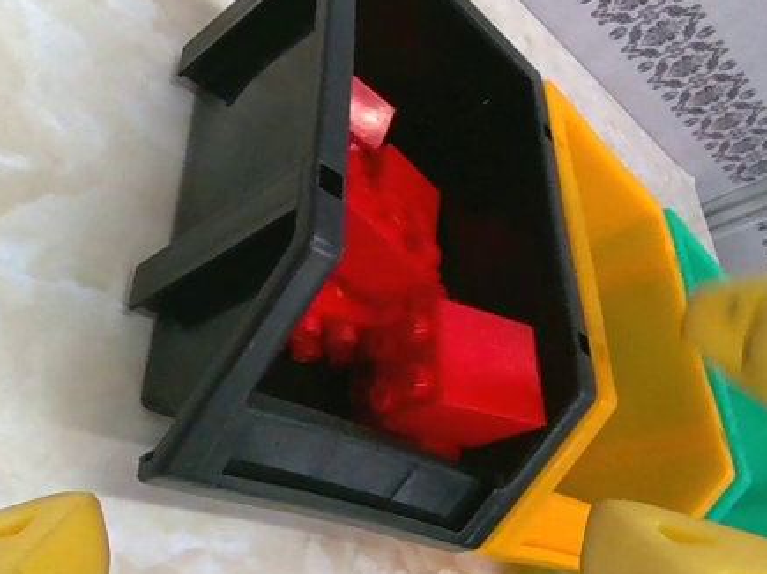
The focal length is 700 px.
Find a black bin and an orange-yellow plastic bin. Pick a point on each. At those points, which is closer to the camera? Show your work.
Black bin: at (388, 0), depth ≈ 23.9 cm
Orange-yellow plastic bin: at (658, 449), depth ≈ 30.2 cm
Compare the depths: 23.9 < 30.2
Answer: black bin
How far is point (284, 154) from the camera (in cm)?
17.2
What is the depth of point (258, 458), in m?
0.16
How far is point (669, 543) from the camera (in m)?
0.08
